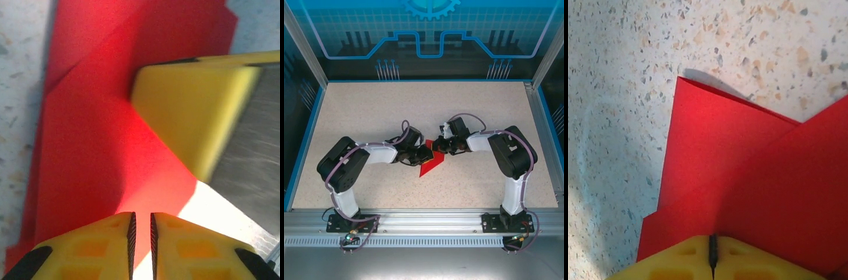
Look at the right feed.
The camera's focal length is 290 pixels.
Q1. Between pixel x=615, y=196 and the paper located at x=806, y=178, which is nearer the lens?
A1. the paper located at x=806, y=178

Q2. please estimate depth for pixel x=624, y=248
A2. 14.7 cm

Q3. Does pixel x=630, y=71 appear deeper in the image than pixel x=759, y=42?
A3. yes

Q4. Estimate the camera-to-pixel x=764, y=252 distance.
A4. 7.6 cm

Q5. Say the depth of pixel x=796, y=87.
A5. 7.0 cm

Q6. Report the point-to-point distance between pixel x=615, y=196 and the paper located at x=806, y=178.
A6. 10.9 cm

